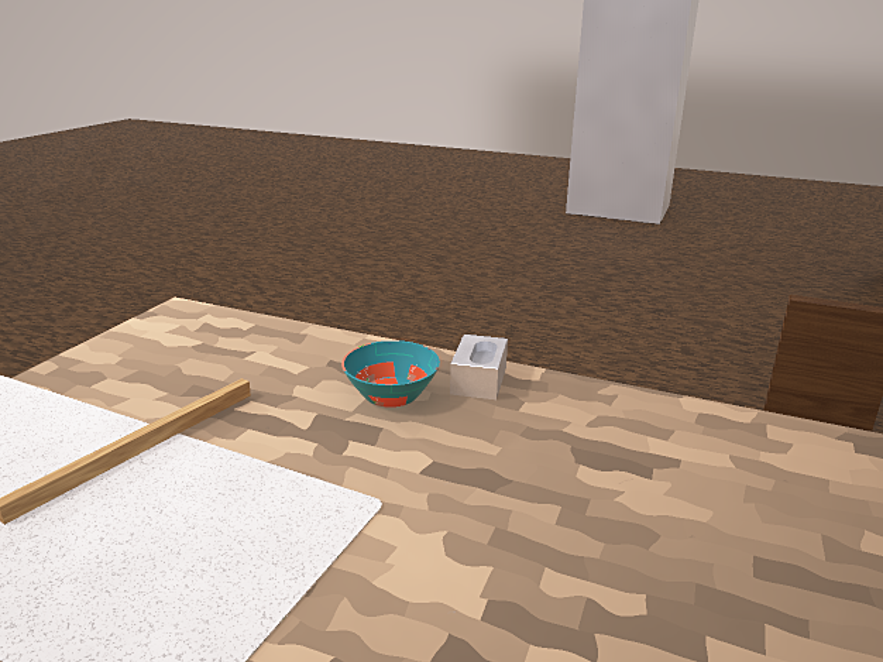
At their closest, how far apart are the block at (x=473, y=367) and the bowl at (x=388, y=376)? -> ~0.011 m
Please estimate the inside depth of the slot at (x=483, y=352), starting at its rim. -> ~0.011 m
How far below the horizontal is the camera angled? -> ~25°
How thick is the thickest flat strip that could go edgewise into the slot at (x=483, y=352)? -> ~0.024 m
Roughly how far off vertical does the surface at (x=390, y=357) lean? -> ~31°
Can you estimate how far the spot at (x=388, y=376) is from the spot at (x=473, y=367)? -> ~0.098 m
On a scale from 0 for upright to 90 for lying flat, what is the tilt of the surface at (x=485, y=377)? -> ~0°
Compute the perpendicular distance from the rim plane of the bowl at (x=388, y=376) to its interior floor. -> ~0.032 m
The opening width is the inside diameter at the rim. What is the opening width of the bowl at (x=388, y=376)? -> ~0.093 m
